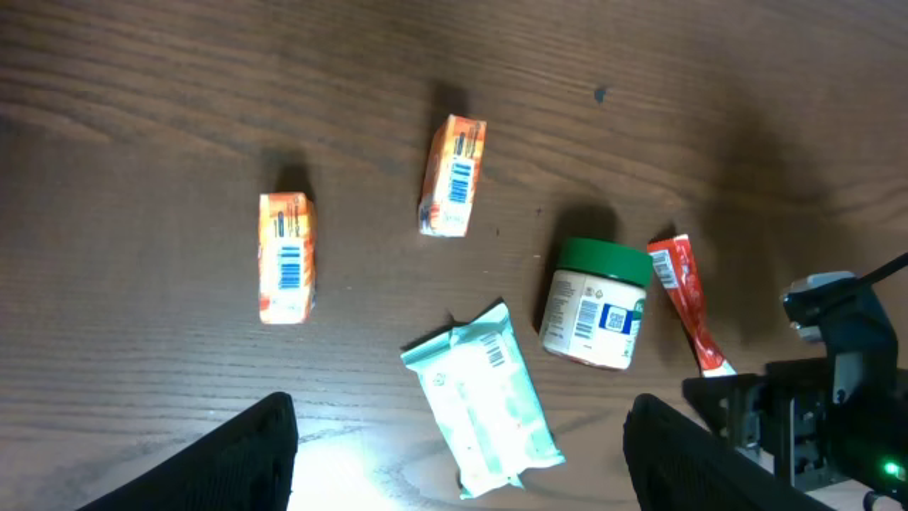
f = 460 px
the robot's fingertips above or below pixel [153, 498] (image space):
above
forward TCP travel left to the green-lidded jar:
20 cm
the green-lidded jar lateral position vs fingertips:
right 10 cm
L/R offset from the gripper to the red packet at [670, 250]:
right 18 cm
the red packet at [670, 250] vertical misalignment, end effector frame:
down 9 cm
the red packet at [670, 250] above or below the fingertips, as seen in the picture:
above
